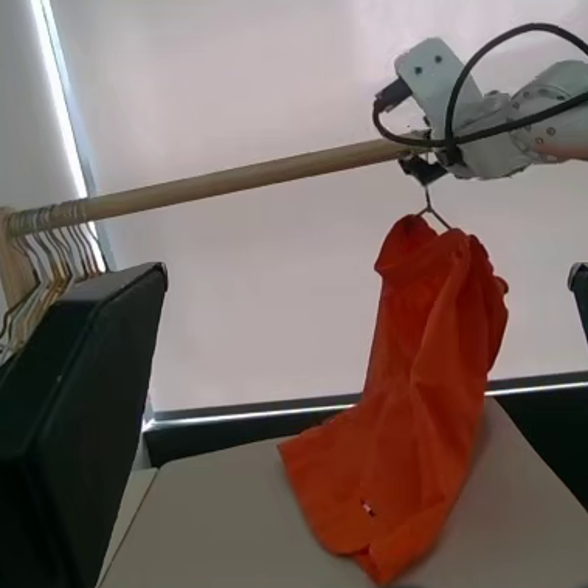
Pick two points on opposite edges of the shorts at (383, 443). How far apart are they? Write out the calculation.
Actual size ≈ 29.2 cm
Edge pixels: (328, 552), (483, 249)
Size in pixels = √((483 − 328)² + (552 − 249)²) = 340 px
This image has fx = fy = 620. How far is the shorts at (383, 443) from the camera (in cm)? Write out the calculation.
Distance = focal length × actual size ÷ size in pixels = 620 × 29.2 ÷ 340 = 53.2 cm
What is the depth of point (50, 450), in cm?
6.3
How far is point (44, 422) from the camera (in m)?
0.063
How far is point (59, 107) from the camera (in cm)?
138.4
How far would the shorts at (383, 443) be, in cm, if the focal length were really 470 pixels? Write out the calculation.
Distance = focal length × actual size ÷ size in pixels = 470 × 29.2 ÷ 340 = 40.4 cm
